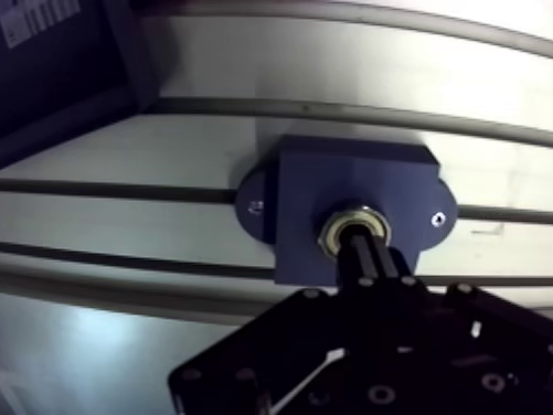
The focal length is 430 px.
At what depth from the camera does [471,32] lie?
180 mm

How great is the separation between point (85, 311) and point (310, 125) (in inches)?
7.54

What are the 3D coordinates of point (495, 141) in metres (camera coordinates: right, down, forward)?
(0.116, -0.035, 0.202)

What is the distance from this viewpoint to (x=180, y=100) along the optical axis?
209 millimetres

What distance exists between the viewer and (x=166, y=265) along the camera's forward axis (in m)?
0.257

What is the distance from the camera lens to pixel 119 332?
10.55 inches

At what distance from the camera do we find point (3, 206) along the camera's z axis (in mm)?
239

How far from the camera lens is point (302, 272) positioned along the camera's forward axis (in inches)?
8.44

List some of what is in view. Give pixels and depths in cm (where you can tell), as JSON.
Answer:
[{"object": "dark-blue flanged housing", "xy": [318, 182], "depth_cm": 19.2}, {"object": "silver ring bearing", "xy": [354, 229]}]

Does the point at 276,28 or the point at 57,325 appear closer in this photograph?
the point at 276,28

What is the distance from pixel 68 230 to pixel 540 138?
11.32 inches

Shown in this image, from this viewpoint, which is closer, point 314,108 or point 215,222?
point 314,108

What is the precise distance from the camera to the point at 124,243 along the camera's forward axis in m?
0.246

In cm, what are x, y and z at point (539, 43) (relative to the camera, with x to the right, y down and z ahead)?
(13.6, -8.7, 17.8)

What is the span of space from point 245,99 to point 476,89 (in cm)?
11.6

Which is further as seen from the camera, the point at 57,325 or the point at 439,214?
the point at 57,325

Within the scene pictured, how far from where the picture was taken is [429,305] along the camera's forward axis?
0.382 ft

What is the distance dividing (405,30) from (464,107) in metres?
0.050
